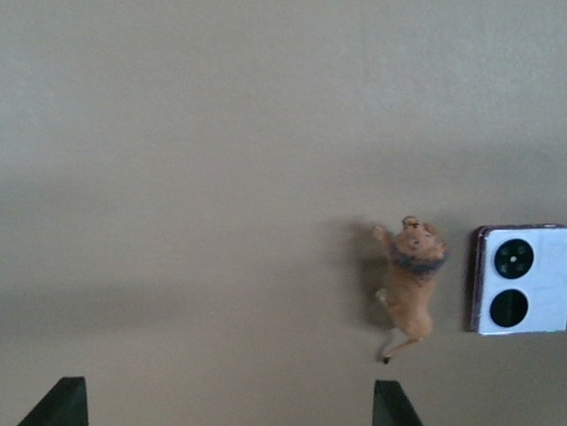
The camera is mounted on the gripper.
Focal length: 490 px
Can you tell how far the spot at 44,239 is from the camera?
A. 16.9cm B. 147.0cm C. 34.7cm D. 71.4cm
C

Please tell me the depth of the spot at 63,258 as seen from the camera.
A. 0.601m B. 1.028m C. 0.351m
C

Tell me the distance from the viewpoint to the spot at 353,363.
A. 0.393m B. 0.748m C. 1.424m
A

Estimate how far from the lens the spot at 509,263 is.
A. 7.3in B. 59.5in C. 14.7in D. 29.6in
C

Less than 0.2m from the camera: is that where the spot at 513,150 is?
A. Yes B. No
B

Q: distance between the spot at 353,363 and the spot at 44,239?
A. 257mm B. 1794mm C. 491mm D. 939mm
A

